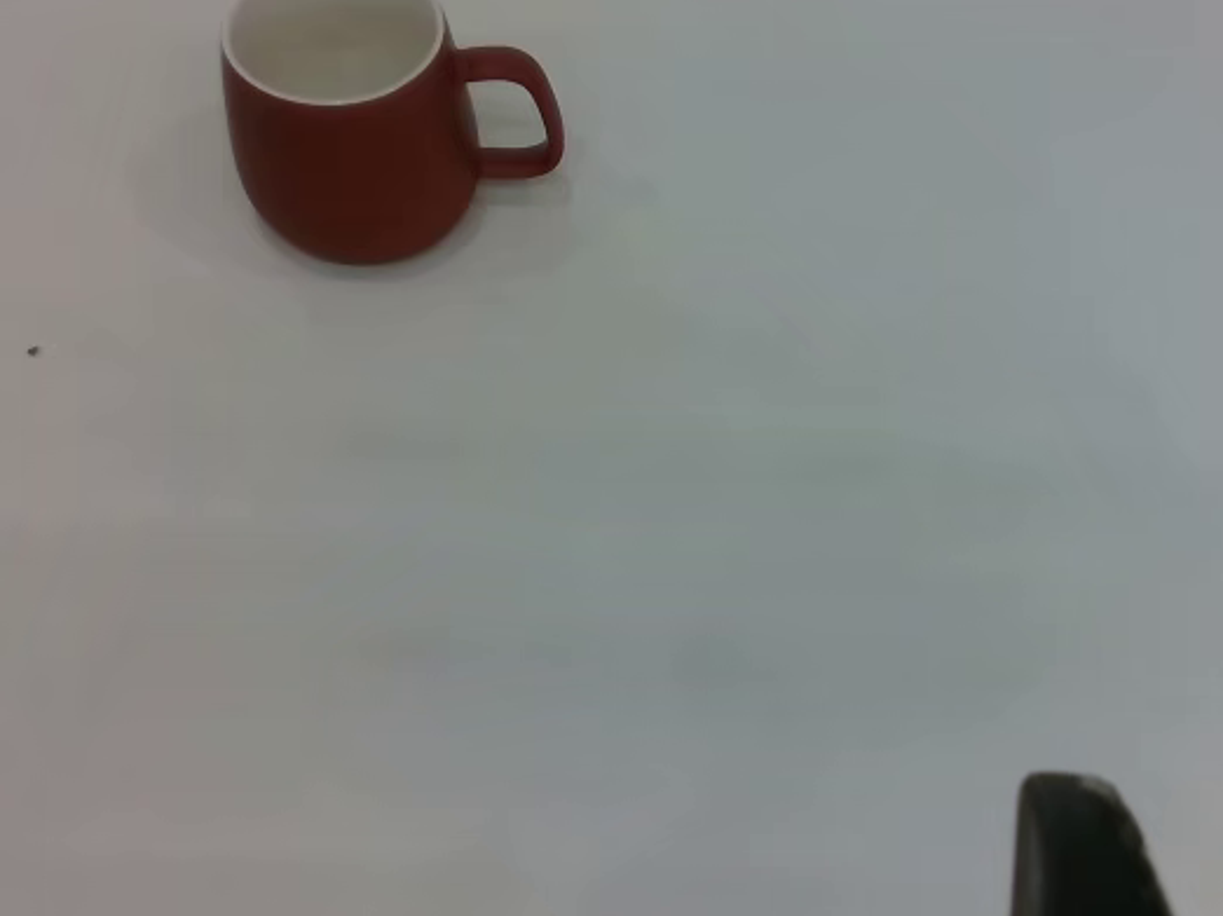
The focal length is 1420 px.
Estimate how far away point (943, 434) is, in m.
0.53
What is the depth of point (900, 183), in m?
0.59
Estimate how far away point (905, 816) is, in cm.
45.3
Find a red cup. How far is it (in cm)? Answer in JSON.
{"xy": [352, 118], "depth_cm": 48.5}
